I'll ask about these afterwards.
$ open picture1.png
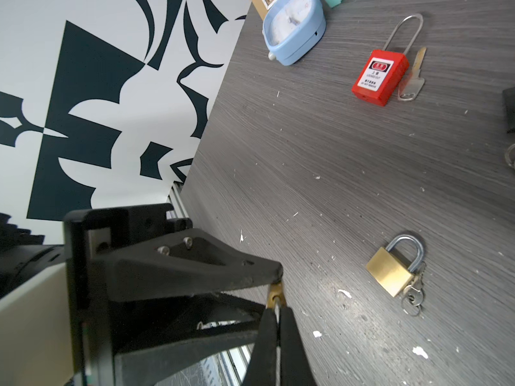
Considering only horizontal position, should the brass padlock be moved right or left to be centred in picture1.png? left
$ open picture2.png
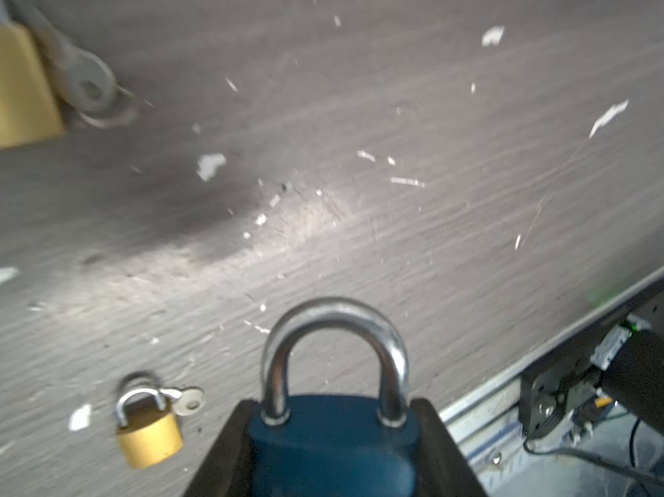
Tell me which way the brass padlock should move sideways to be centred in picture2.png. right
